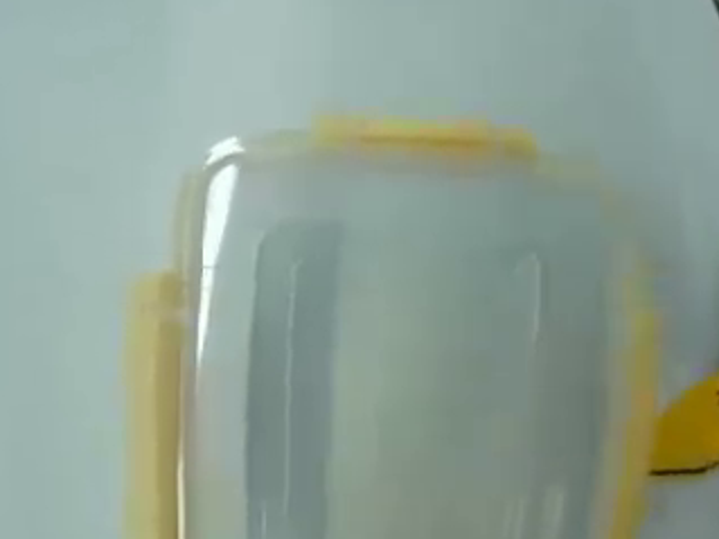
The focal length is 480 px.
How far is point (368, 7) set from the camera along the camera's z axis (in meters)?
0.22

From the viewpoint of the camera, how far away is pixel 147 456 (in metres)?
0.19

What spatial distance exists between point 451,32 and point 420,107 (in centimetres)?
4.9

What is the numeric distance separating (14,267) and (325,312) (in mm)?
170

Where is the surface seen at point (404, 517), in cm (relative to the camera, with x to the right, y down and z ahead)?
(2.1, 10.4, 18.2)

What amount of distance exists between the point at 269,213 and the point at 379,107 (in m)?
0.07

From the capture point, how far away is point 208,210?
20.5 centimetres

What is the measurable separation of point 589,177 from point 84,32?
287 mm

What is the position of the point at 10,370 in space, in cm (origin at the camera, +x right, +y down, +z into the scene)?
(-18.3, 4.6, 19.7)

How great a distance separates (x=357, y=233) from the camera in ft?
0.66

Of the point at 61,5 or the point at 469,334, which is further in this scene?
the point at 61,5

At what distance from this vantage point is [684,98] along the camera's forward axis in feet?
0.69

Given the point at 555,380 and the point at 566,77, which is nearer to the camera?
the point at 555,380

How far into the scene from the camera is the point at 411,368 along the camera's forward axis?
19.2 centimetres

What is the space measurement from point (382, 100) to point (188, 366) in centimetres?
14.8

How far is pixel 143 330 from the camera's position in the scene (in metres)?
0.20

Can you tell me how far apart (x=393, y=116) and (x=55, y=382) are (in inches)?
8.08

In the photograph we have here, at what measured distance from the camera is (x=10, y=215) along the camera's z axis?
0.690ft

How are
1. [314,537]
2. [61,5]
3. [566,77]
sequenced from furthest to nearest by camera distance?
[61,5]
[566,77]
[314,537]

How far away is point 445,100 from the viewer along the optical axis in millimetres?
209

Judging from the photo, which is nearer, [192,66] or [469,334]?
[469,334]

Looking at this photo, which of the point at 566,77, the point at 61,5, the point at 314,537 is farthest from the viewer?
the point at 61,5

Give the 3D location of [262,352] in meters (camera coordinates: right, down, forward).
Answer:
(-0.041, 0.035, 0.194)
